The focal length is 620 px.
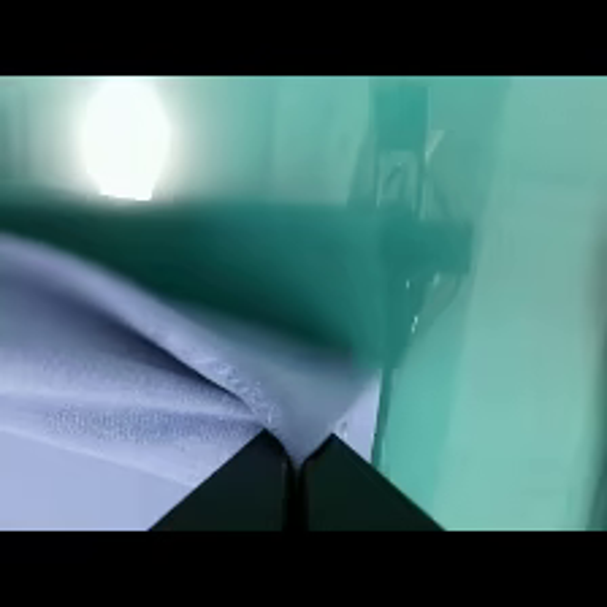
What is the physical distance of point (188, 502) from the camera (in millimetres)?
113

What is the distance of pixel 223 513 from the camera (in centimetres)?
10.9

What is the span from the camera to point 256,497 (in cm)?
11.6

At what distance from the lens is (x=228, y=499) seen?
114 mm

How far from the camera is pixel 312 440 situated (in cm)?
14.7
